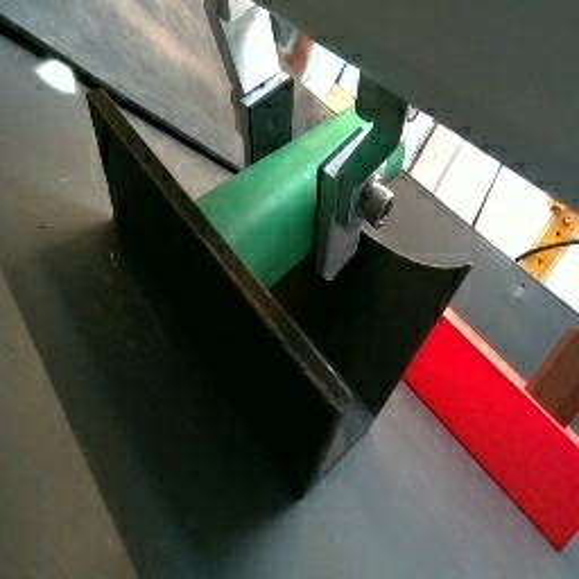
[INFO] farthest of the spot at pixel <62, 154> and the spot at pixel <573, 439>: spot at pixel <573, 439>
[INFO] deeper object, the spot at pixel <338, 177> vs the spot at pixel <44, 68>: spot at pixel <44, 68>
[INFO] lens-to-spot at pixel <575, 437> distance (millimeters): 247
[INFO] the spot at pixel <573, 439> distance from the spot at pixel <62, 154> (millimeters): 331
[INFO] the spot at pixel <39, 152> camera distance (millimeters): 155
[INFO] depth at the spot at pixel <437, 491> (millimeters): 175
